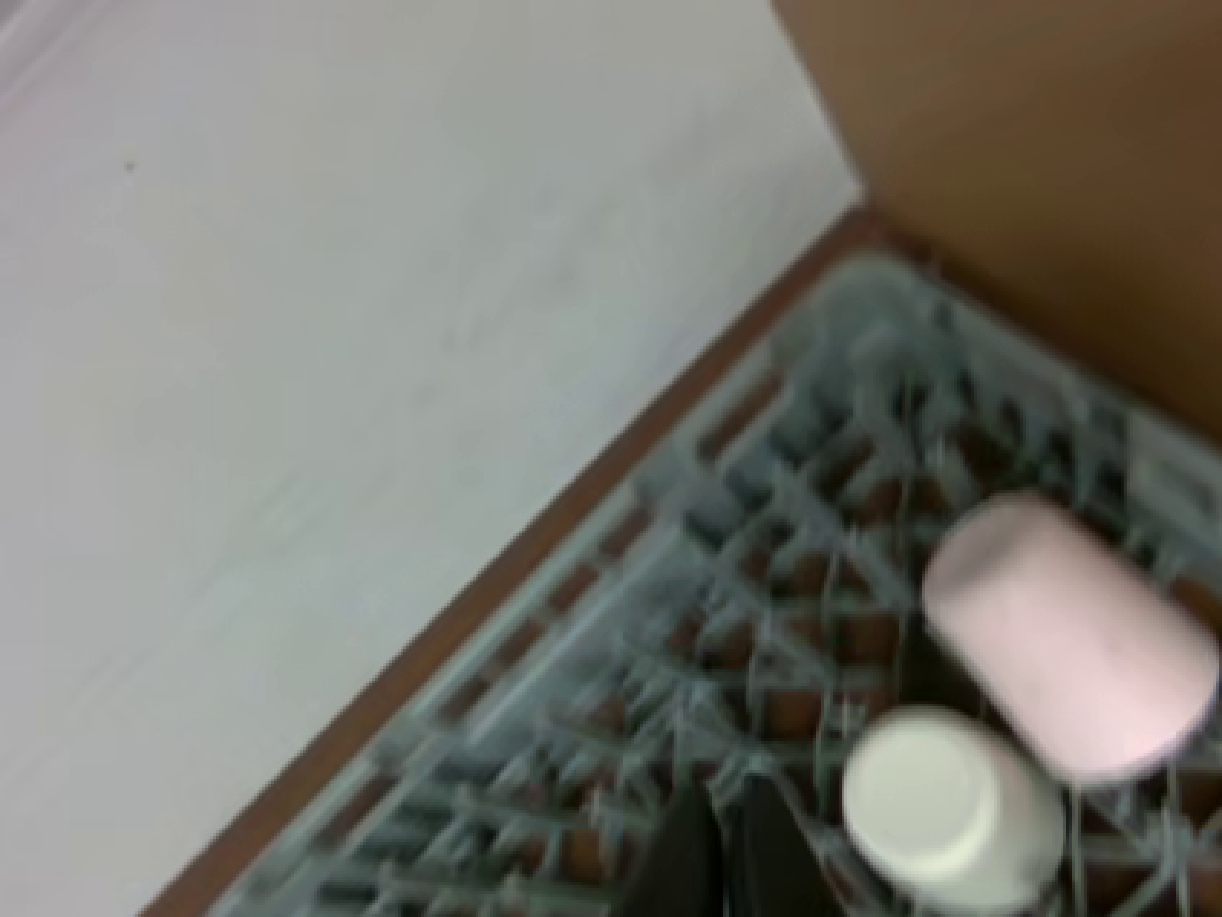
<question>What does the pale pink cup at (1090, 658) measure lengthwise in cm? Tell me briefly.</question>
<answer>Approximately 10.3 centimeters.</answer>
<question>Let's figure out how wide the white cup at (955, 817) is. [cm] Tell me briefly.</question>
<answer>Best guess: 6.5 centimeters.</answer>
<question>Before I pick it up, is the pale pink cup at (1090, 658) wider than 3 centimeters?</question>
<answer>Yes.</answer>
